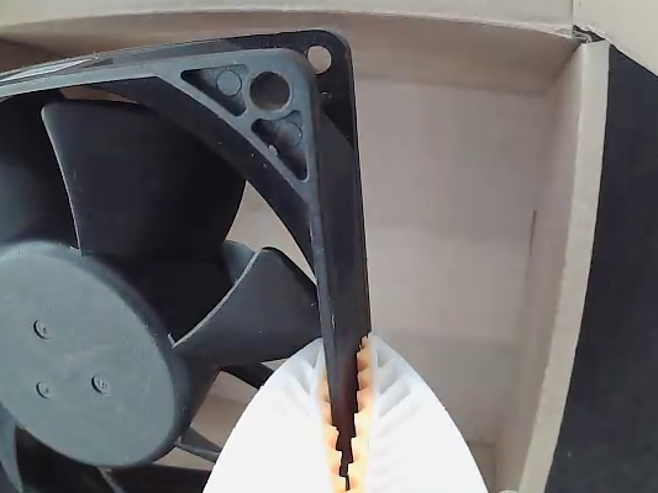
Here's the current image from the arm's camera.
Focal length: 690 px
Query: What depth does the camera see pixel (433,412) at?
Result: around 121 millimetres
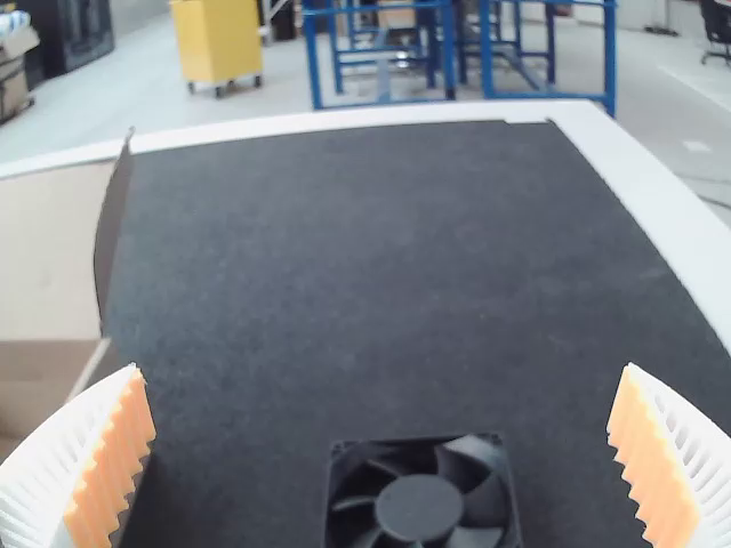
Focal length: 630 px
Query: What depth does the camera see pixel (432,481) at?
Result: around 302 millimetres
